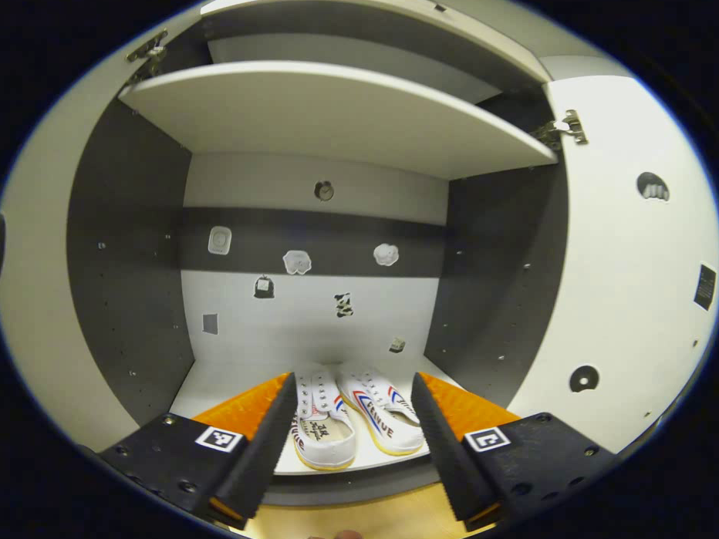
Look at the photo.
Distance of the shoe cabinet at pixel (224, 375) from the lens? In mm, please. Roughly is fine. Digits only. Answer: 351
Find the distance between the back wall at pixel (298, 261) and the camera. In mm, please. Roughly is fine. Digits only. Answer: 402
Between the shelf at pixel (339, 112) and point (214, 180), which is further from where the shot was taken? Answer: point (214, 180)
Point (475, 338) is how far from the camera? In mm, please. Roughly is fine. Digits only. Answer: 375
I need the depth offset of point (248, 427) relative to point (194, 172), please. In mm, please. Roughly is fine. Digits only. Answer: -238
